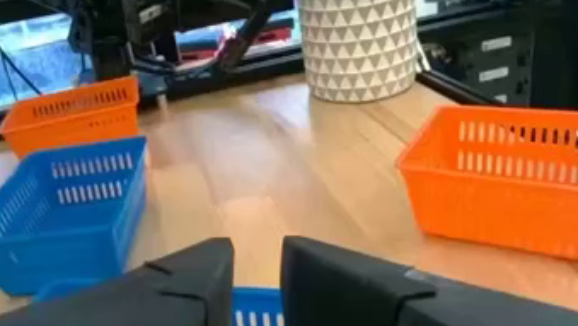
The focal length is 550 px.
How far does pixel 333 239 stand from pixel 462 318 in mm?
344

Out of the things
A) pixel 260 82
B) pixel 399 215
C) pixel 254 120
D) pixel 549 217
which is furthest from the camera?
pixel 260 82

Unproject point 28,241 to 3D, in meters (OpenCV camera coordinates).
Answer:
(-0.178, 0.054, 0.354)

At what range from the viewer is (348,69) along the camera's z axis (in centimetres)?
66.6

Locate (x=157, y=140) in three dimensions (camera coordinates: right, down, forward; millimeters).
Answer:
(-144, -24, 588)

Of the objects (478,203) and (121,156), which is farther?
(121,156)

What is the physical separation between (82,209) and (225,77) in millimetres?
354

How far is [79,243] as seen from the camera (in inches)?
14.15

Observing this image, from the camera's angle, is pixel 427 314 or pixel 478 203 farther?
pixel 478 203

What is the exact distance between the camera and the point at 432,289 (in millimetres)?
66

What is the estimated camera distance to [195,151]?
54.9cm

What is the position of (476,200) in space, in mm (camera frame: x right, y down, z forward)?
(117, 24, 373)

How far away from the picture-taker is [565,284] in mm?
350

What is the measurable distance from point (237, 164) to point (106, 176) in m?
0.123

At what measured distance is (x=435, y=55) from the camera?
0.872m

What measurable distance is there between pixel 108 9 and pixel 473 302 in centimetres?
67.5

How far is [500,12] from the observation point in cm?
87.7

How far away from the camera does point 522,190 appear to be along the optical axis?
1.160 ft

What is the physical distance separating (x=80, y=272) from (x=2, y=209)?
9.2 cm

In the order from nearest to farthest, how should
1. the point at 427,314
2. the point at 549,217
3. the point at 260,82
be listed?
the point at 427,314 → the point at 549,217 → the point at 260,82

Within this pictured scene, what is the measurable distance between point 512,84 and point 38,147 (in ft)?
2.395

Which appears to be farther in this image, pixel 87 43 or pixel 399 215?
pixel 87 43

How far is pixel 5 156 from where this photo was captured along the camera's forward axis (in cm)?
65.3
